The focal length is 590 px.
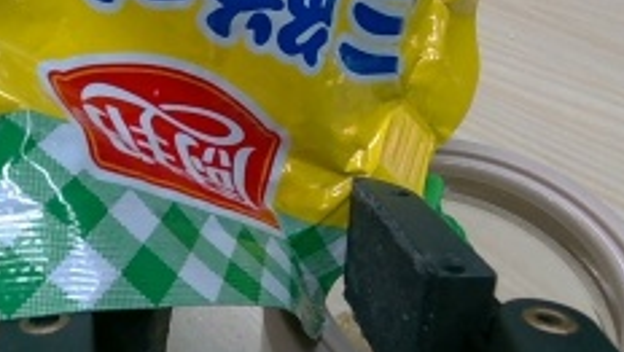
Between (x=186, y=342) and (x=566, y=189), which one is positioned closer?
(x=566, y=189)

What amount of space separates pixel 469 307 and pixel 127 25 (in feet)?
0.213

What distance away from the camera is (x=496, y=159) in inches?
5.73

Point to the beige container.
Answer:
(515,270)

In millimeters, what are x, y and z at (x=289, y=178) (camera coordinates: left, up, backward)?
(4, 0, -99)

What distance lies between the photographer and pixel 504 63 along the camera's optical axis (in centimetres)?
35.3

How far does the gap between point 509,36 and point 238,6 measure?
0.992 feet

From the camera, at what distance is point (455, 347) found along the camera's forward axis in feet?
0.248

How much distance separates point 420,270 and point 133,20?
6.0 centimetres

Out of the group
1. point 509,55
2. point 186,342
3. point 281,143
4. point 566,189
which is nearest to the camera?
point 281,143

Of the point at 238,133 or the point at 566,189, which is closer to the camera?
the point at 238,133

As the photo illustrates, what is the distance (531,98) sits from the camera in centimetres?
33.0

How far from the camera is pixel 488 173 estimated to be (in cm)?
14.5

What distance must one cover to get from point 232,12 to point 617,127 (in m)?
0.268

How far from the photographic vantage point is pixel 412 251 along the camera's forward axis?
0.078 m

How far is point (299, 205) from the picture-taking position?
0.100 meters

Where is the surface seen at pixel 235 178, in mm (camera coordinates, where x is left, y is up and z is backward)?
(13, 0, -94)

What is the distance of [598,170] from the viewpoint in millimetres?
294
